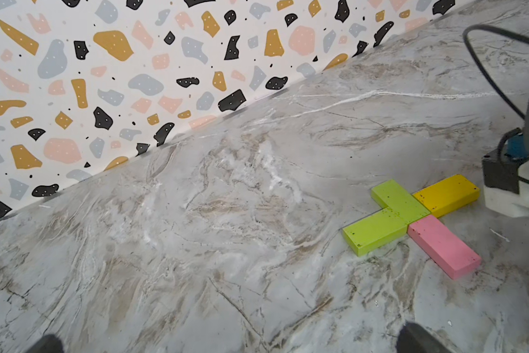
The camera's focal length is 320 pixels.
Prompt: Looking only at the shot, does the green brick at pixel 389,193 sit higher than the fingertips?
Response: yes

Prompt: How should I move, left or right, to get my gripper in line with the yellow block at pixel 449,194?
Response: right

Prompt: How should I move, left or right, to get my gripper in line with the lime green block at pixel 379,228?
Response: right

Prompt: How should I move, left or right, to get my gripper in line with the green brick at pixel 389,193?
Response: right

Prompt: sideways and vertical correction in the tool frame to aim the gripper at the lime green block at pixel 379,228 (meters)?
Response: 0.172 m to the right and 0.124 m down

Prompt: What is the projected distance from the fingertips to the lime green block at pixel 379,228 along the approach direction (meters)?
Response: 0.215 m

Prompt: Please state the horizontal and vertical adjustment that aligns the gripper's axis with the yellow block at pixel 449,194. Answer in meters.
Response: 0.253 m to the right and 0.097 m down

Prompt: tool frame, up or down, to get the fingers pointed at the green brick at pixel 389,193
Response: down

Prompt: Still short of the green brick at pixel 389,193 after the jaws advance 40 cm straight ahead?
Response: no

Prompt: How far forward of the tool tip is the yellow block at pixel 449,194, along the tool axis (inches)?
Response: 9.4 in

